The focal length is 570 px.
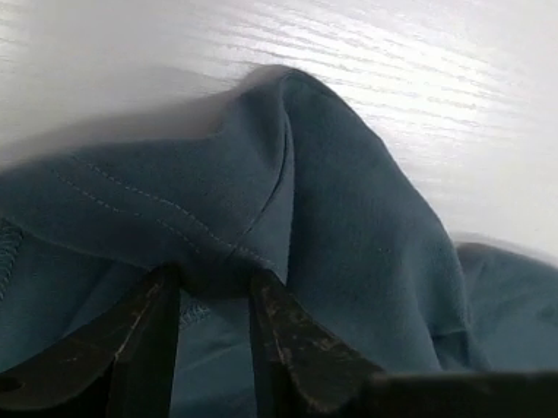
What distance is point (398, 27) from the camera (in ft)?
0.538

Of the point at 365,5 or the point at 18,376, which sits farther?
the point at 365,5

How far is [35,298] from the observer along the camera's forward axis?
14.7 cm

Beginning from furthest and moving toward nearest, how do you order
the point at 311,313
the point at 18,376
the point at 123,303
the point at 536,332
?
the point at 536,332, the point at 311,313, the point at 123,303, the point at 18,376

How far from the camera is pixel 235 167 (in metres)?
0.143

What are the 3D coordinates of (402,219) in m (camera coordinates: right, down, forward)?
(0.033, 0.003, 0.157)

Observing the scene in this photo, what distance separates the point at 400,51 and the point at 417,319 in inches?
2.97

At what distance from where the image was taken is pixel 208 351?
0.168 meters

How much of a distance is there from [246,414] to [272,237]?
0.213 feet

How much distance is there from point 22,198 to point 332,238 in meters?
0.080

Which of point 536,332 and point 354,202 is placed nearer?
point 354,202

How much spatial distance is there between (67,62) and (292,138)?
0.195 ft

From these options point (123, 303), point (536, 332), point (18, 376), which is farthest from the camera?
point (536, 332)

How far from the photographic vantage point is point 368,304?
156 millimetres

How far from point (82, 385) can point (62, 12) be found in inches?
3.85

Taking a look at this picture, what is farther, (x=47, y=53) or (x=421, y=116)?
(x=421, y=116)

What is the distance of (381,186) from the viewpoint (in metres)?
0.156

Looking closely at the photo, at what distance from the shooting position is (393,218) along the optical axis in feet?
0.513

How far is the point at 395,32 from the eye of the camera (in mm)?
164

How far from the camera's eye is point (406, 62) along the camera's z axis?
168 millimetres

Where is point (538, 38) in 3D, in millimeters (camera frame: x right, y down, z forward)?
(79, -52, 180)

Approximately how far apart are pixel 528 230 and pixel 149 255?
0.433ft

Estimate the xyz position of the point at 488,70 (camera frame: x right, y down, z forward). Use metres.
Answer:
(0.063, -0.042, 0.178)
